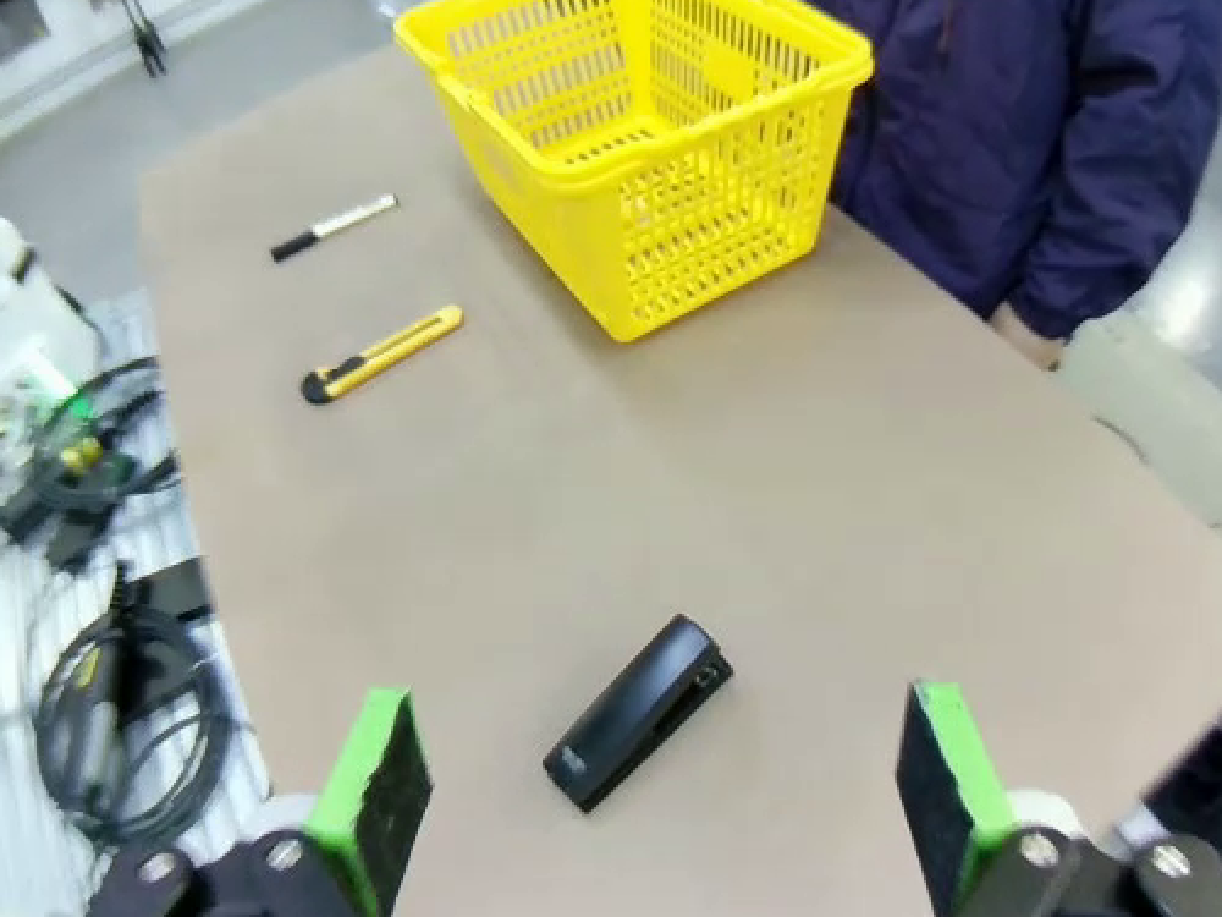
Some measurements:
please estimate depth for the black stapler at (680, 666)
45.5 centimeters.
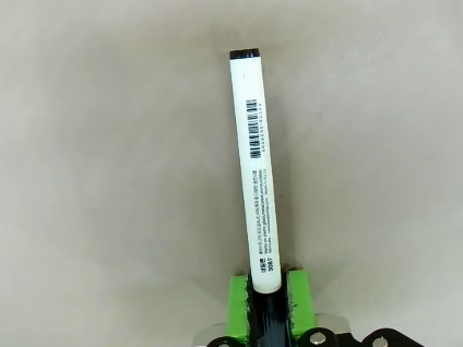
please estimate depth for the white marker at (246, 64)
12.2 centimeters.
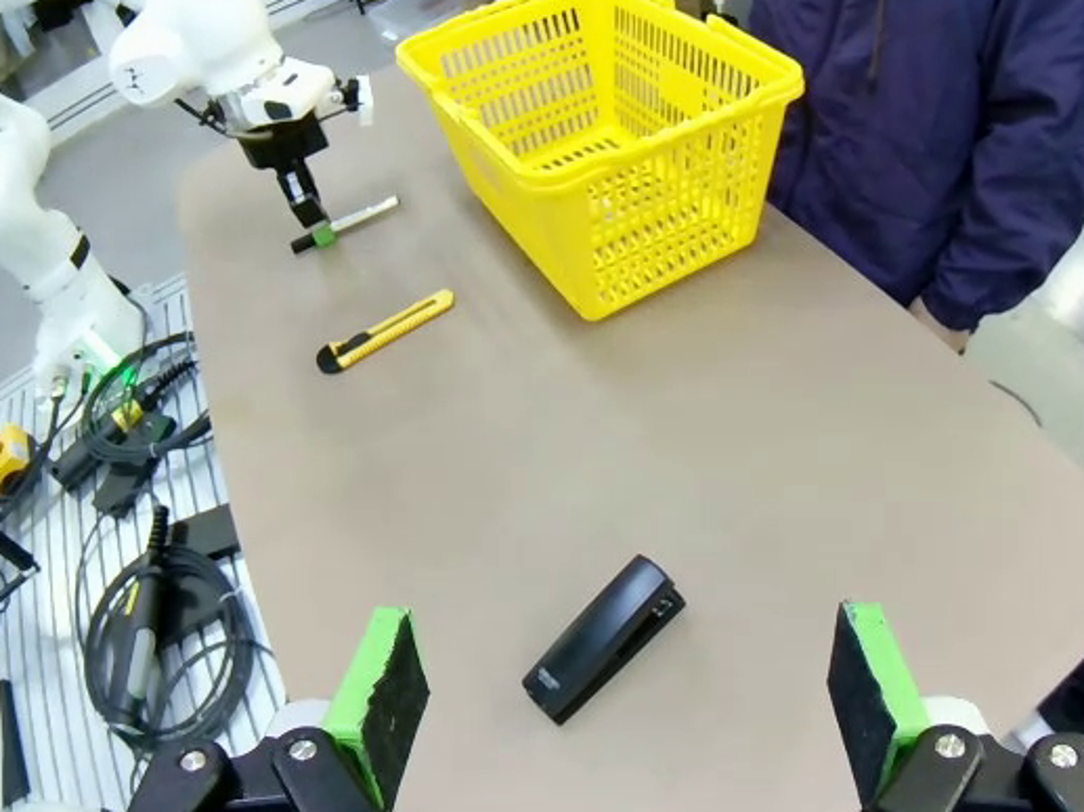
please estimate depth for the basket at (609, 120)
86.2 centimeters.
